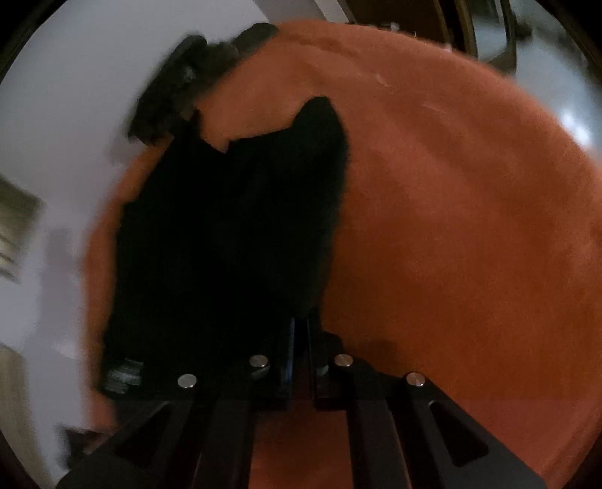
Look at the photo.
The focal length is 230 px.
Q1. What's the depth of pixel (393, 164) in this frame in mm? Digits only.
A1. 148

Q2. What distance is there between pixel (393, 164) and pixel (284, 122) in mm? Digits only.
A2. 139

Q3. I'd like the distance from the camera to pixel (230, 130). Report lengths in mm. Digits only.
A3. 283

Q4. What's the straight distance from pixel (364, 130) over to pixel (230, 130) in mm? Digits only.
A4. 202

